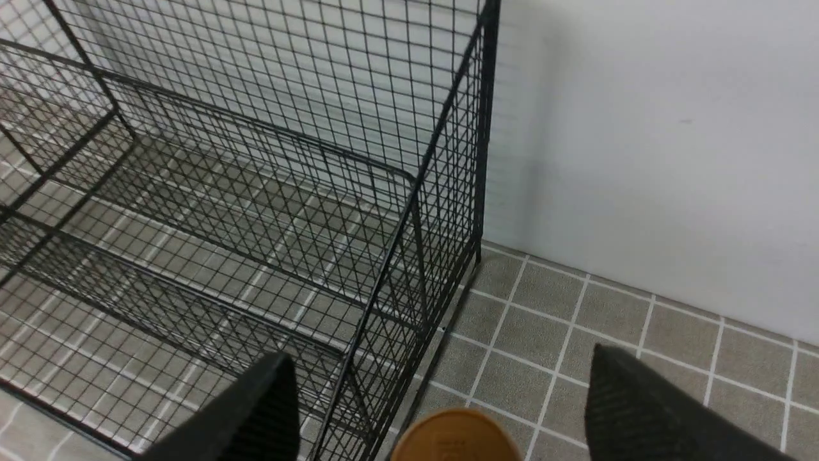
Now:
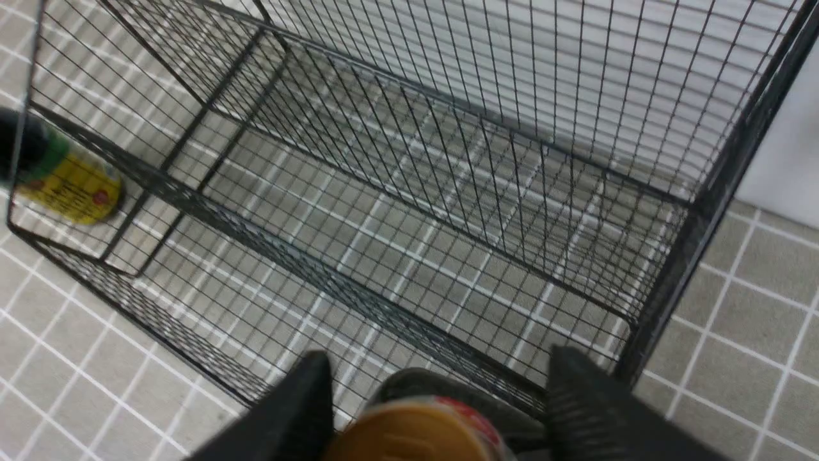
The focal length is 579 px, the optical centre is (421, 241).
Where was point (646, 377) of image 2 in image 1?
[437, 389]
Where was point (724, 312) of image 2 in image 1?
[504, 331]
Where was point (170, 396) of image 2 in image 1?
out of view
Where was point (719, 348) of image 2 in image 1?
[501, 361]
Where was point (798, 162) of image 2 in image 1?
[536, 197]
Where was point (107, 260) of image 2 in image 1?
out of view
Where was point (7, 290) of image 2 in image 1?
out of view
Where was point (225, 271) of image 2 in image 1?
[52, 325]
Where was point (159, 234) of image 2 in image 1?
out of view
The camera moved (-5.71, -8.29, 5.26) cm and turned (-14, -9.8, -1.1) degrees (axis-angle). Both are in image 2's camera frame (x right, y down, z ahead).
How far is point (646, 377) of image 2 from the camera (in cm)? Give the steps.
Same point in image 1: (437, 389)
Lens distortion: small
Corrected for the turn = (437, 389) rotated by (14, 9.8, 1.1) degrees = (534, 247)
Parallax in y = 247 - 377 = -130 px
Pixels from centre = 247 - 241 = 6 px
Depth = (focal length * move down - pixels from centre * move ahead) / parallax = (579 * (-8.29) - 6 * 5.26) / (-130) = (-4799.91 - 31.56) / (-130) = -4831.47 / (-130) = 37.2 cm
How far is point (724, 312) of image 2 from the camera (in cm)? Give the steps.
Same point in image 1: (504, 331)
Lens distortion: small
Corrected for the turn = (504, 331) rotated by (14, 9.8, 1.1) degrees = (608, 192)
Parallax in y = 192 - 312 = -120 px
Pixels from centre = 192 - 241 = -49 px
Depth = (focal length * move down - pixels from centre * move ahead) / parallax = (579 * (-8.29) - (-49) * 5.26) / (-120) = (-4799.91 - (-257.74)) / (-120) = -4542.17 / (-120) = 37.9 cm
